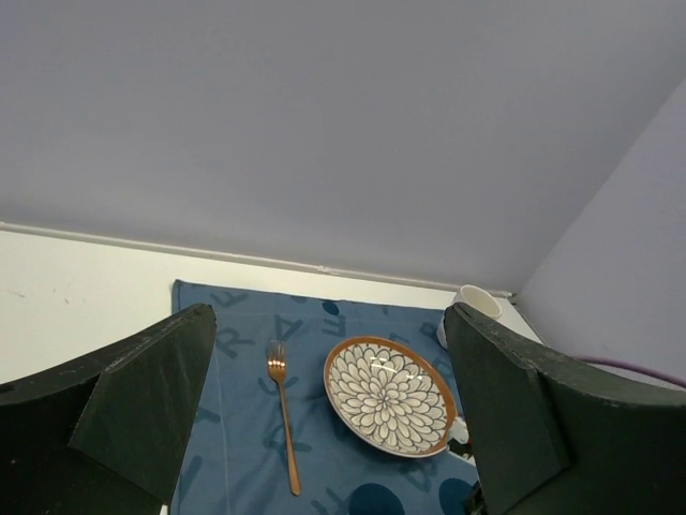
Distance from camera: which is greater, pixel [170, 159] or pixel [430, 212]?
pixel [430, 212]
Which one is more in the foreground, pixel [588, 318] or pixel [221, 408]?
pixel [221, 408]
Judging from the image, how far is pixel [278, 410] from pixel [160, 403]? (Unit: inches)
18 inches
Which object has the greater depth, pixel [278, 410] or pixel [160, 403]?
pixel [278, 410]
